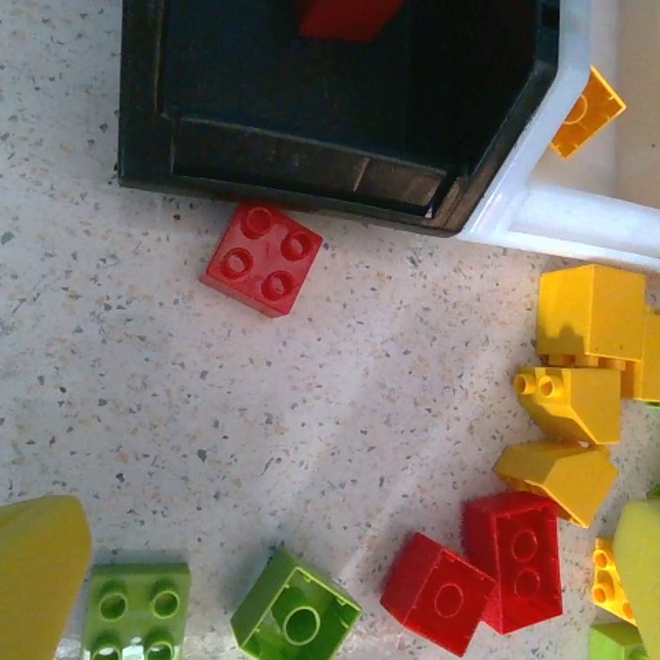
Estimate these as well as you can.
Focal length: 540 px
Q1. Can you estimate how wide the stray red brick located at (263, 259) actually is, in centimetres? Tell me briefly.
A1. 3.2 centimeters wide.

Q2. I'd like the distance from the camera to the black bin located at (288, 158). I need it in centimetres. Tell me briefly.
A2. Close to 16.7 centimeters.

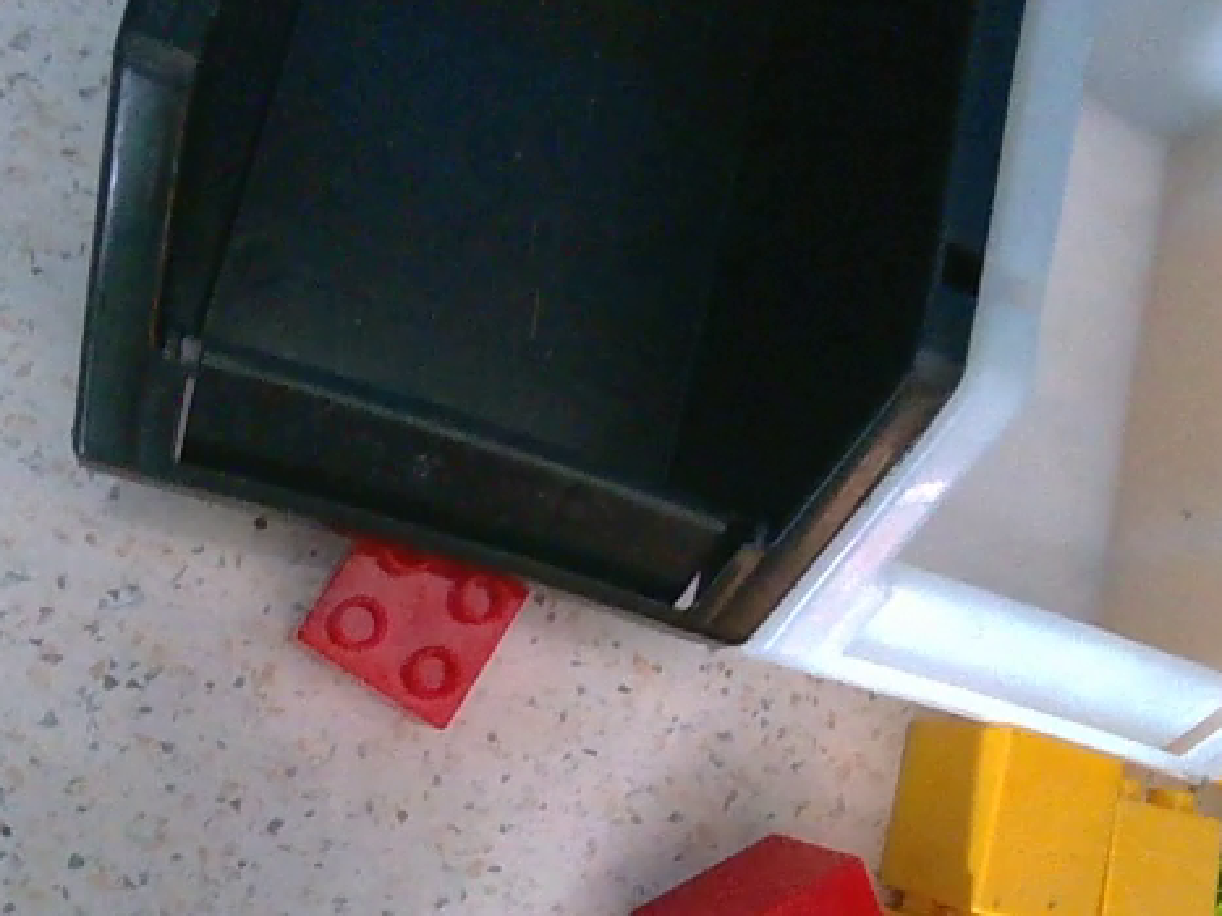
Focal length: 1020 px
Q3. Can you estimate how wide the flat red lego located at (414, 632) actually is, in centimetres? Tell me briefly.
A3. 3.2 centimeters wide.

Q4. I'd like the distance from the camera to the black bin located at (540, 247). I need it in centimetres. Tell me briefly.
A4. Close to 21.1 centimeters.

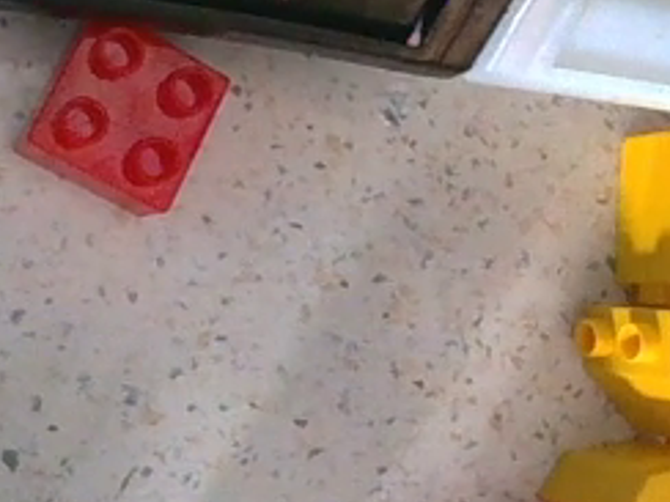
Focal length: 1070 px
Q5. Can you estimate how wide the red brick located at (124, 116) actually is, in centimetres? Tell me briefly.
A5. 3.2 centimeters wide.

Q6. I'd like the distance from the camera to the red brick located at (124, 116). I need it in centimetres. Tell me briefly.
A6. Close to 21.5 centimeters.

